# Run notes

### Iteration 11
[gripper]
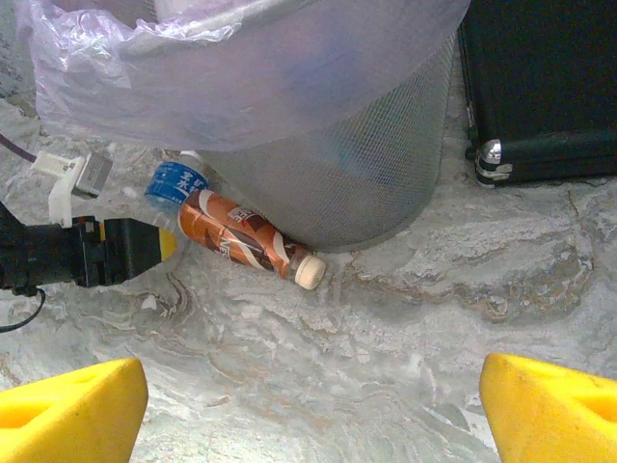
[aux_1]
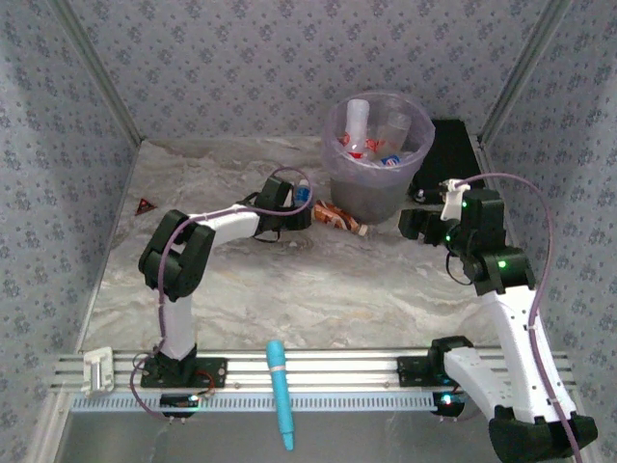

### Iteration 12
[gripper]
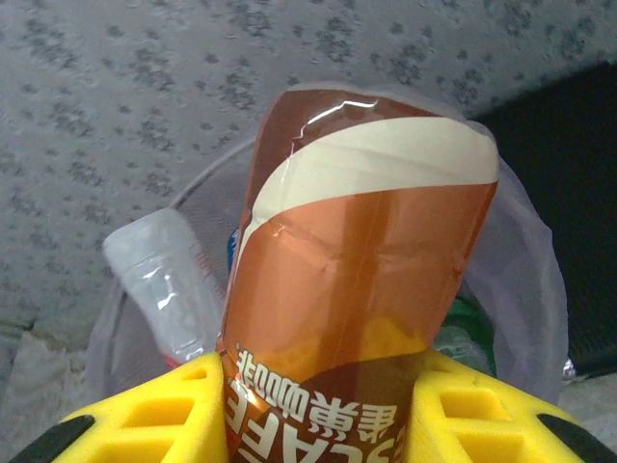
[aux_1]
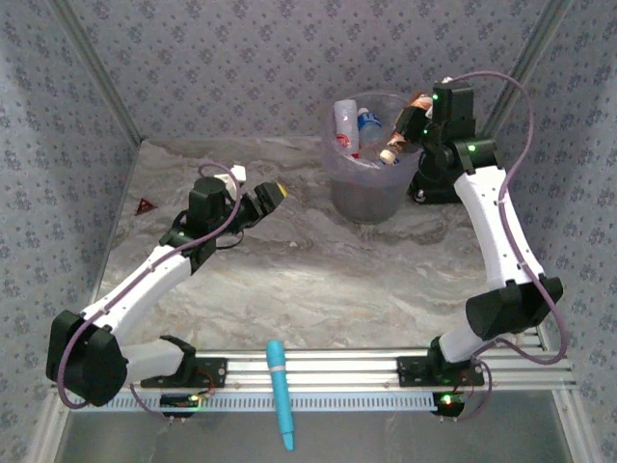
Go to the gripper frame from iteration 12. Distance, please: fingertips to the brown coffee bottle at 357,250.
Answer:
Roughly 4.5 cm
